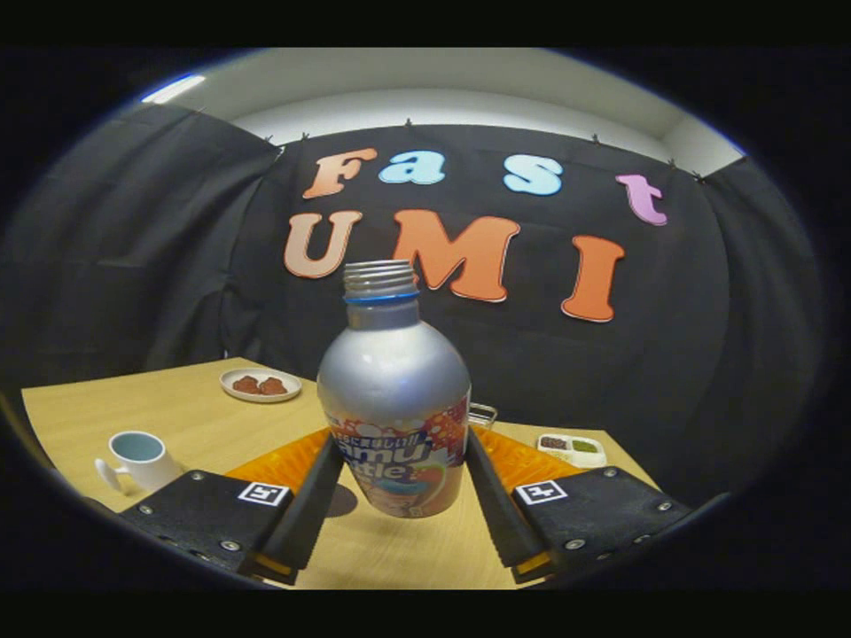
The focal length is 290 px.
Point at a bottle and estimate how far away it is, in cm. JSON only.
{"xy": [394, 399], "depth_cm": 10.1}
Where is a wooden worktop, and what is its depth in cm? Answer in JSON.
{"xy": [193, 416], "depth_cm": 44.6}
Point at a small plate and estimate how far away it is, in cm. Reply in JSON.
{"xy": [261, 385], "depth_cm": 69.4}
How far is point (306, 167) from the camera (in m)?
0.960
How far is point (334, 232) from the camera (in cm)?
91.4
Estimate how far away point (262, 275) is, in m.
1.030
